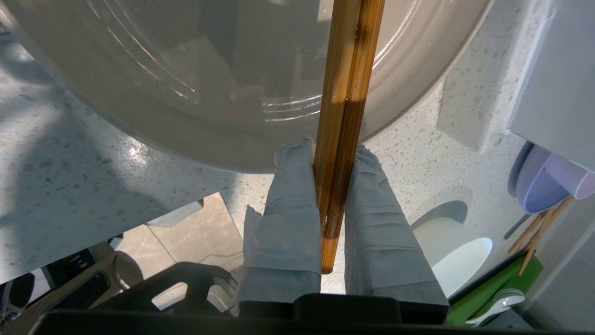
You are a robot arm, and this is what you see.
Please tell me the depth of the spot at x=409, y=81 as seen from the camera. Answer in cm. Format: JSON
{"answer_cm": 16.4}
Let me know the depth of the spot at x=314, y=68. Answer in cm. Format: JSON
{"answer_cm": 15.8}
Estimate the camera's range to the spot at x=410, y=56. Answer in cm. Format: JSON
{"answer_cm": 16.3}
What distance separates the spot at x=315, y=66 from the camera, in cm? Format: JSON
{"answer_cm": 15.8}
